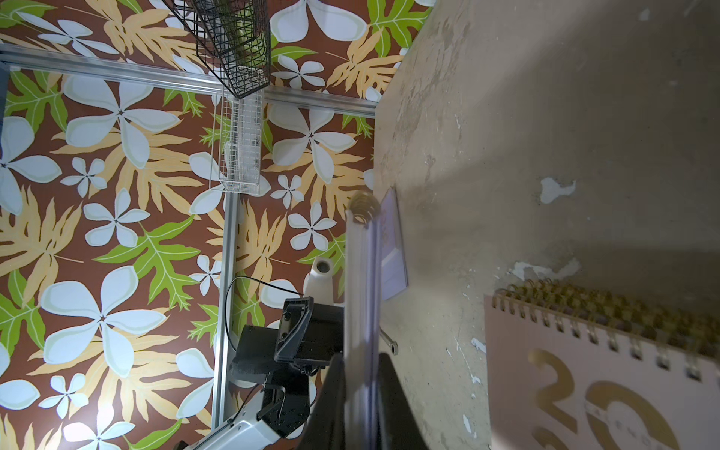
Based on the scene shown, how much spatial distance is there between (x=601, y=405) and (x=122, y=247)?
0.912 m

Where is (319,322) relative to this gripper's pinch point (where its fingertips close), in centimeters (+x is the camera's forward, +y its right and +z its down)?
(24.5, -5.3, 7.3)

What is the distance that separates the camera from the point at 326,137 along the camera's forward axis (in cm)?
80.2

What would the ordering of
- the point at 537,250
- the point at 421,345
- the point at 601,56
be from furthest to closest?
1. the point at 421,345
2. the point at 537,250
3. the point at 601,56

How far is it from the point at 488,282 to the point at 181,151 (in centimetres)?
80.8

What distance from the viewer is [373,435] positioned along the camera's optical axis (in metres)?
0.078

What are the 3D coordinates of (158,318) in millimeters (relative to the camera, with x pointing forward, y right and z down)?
(669, -531, 235)

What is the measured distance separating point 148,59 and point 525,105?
2.816 feet

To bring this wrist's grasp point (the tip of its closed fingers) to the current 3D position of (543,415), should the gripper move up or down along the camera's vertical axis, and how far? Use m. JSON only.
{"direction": "down", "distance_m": 0.060}

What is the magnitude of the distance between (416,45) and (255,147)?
403 mm

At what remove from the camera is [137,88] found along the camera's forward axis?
689 millimetres

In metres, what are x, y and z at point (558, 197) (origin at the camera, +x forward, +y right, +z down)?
(0.207, 0.164, -0.020)

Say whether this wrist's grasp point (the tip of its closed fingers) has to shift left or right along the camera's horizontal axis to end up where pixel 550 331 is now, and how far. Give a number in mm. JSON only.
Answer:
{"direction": "right", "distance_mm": 116}

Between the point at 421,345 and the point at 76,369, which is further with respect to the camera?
the point at 76,369

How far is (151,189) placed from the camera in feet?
2.242

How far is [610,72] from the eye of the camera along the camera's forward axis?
173 mm

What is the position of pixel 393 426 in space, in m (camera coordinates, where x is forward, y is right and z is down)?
(0.062, 0.009, 0.047)

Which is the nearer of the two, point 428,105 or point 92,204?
point 428,105

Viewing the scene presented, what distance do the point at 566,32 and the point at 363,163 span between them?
64.0cm

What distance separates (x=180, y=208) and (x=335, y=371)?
786 millimetres

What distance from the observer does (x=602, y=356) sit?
126 millimetres

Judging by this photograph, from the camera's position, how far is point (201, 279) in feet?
2.289

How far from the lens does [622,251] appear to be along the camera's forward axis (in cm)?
16.3

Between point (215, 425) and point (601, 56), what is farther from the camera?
point (215, 425)

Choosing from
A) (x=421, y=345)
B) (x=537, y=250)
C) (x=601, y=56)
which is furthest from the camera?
(x=421, y=345)

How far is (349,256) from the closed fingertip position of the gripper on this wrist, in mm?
45

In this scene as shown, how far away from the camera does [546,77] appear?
0.219 m
